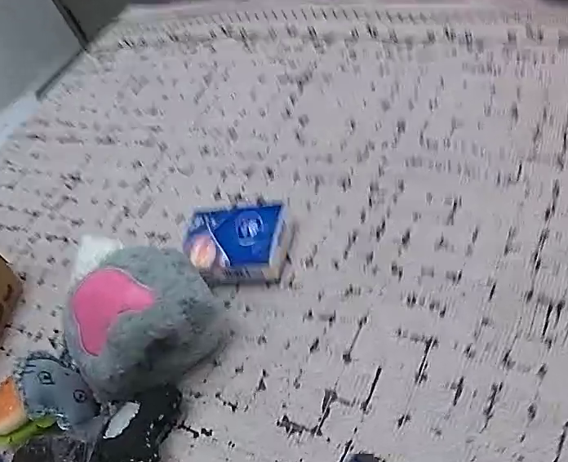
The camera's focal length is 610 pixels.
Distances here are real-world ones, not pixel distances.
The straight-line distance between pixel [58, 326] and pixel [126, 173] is 14.8 cm.
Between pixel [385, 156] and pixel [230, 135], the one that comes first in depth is pixel [385, 156].
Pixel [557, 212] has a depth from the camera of 32.7 cm.
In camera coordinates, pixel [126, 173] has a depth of 49.8 cm.
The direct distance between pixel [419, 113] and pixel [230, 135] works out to 14.9 cm.
